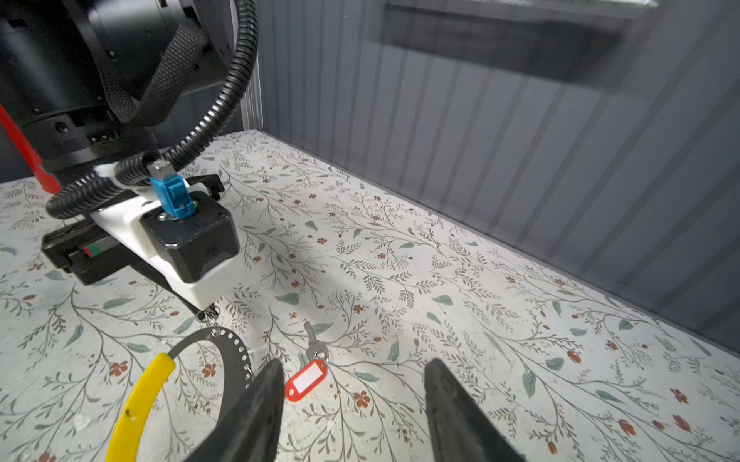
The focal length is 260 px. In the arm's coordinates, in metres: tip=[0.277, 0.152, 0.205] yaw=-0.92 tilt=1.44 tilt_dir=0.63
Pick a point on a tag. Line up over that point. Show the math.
Tag: pixel (306, 380)
Spot straight below the gripper: below the picture
Gap right in the picture ≈ -0.023 m
Gap up in the picture ≈ 0.093 m
Picture right, in the arm's axes = (cos(yaw), sin(yaw)) = (cos(-0.92), sin(-0.92)) = (0.606, -0.796)
Picture up, in the arm's axes = (-sin(yaw), cos(yaw)) = (0.796, 0.606)
Move = gap right · picture right + gap up · picture up = -0.023 · (0.606, -0.796) + 0.093 · (0.796, 0.606) = (0.060, 0.075) m
New position = tip + move = (0.277, 0.152) + (0.060, 0.075) = (0.337, 0.227) m
Distance to move = √(0.060² + 0.075²) = 0.096 m
Lined up to begin with (within 0.02 m)? 0.096 ≥ 0.02, so no
